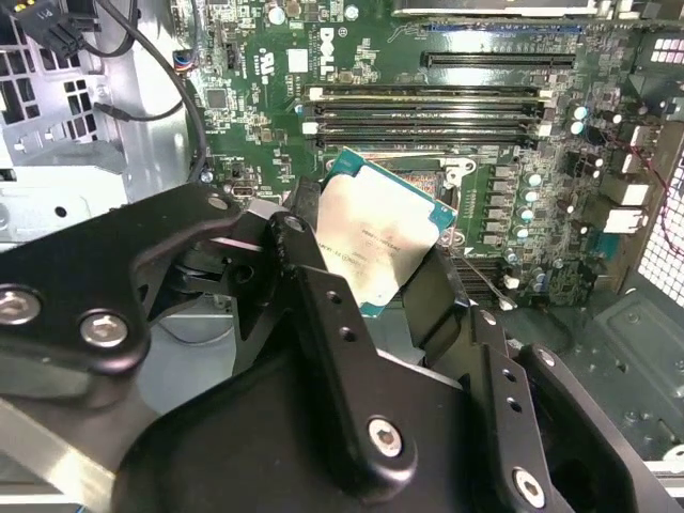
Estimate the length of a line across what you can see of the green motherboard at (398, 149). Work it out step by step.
True span ≈ 28.1 cm
Edge pixels: (210, 143), (633, 157)
Span in the image = √((633 - 210)² + (157 - 143)²) = 423 px
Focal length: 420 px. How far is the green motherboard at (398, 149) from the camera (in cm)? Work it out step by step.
Depth = focal length · true span / span in the image = 420 · 28.1 / 423 = 27.9 cm
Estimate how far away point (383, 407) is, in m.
0.066
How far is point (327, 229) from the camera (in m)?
0.142
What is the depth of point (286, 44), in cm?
25.7
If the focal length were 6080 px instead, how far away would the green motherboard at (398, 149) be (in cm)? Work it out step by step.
Depth = focal length · true span / span in the image = 6080 · 28.1 / 423 = 403.9 cm
